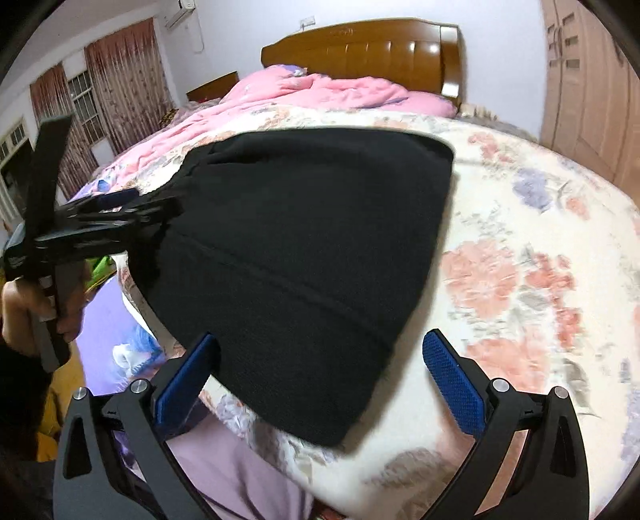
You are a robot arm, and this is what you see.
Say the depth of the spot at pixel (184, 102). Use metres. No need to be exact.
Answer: The depth is 3.11 m.
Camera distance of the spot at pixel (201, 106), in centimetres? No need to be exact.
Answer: I'd estimate 258 cm.
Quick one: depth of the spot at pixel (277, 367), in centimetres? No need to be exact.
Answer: I'd say 9 cm.
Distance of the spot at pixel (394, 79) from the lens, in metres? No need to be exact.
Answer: 1.27 m, roughly.
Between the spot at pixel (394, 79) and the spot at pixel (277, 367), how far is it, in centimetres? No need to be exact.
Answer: Close to 183 cm.
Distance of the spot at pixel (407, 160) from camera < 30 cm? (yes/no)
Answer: Yes.
